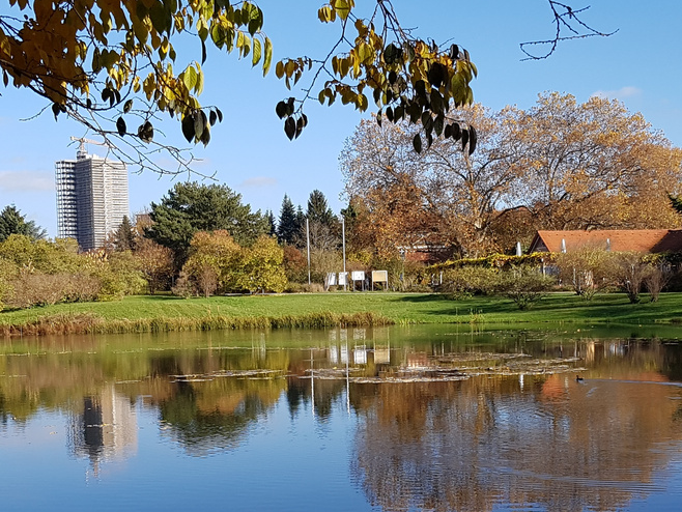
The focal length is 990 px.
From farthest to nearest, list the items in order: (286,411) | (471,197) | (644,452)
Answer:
(471,197), (286,411), (644,452)

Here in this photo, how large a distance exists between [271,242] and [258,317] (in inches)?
680

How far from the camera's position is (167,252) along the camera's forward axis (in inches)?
3141

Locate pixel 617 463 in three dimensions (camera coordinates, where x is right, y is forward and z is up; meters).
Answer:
(3.33, 11.70, -2.50)

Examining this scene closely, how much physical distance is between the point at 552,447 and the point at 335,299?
1717 inches

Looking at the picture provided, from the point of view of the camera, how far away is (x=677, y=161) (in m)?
70.3

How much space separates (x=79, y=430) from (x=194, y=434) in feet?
7.00

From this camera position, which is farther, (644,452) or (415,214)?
(415,214)

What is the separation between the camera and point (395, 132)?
6210 cm

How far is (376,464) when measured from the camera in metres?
12.1

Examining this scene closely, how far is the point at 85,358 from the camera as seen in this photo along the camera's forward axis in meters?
32.4

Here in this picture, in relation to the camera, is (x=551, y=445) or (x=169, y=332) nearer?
(x=551, y=445)

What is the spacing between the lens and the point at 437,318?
49.3 m

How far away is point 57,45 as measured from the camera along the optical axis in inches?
192

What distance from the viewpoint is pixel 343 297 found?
57.1 meters

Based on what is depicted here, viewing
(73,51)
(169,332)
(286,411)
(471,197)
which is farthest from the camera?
(471,197)

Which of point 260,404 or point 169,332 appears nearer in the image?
point 260,404

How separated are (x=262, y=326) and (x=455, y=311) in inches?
429

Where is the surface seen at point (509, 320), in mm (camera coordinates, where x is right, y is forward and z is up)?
(7854, 46072, -3068)

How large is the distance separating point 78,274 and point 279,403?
44.5 metres

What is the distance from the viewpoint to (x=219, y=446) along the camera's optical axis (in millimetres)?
13849

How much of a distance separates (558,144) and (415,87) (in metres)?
61.5

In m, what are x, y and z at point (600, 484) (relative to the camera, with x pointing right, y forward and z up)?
(2.83, 10.56, -2.49)
